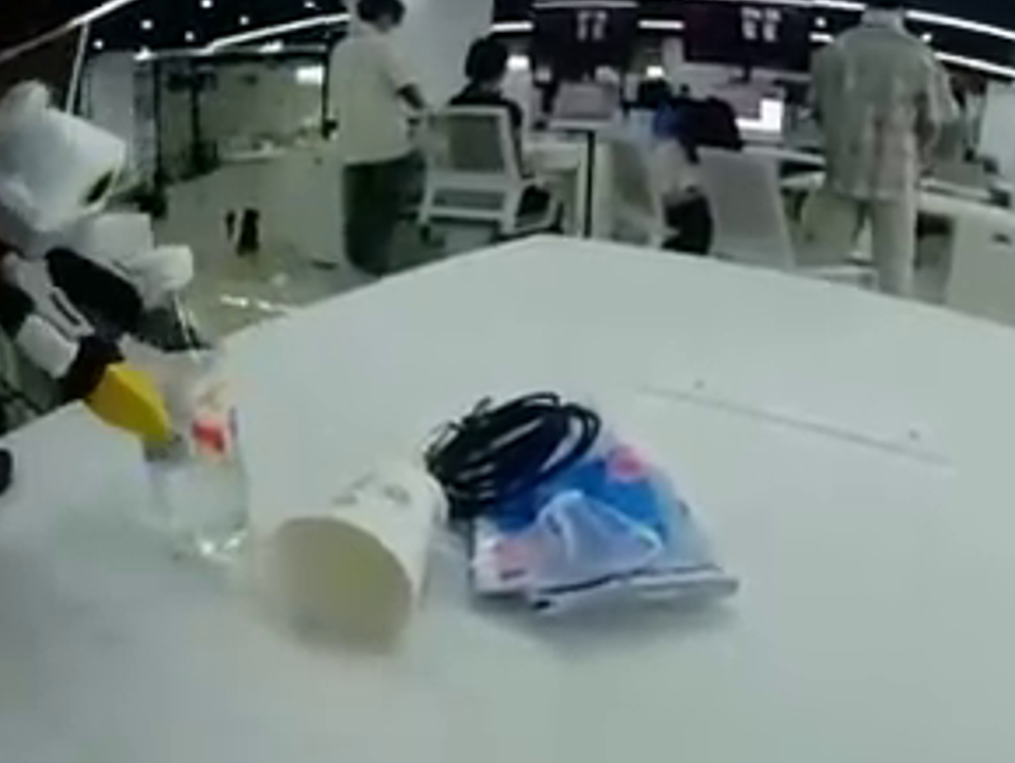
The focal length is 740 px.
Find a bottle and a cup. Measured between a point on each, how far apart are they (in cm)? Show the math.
Bottle: pixel (201, 470), depth ≈ 34.8 cm
Cup: pixel (351, 551), depth ≈ 32.5 cm
Difference in the image plane ≈ 10.6 cm
Depth difference = 34.8 - 32.5 = 2.3 cm
Straight-line distance = sqrt(difference in the image plane^2 + depth difference^2) = sqrt(10.6^2 + 2.3^2) = 10.8 cm
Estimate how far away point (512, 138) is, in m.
2.81
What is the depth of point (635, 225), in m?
2.79
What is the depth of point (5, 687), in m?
0.27
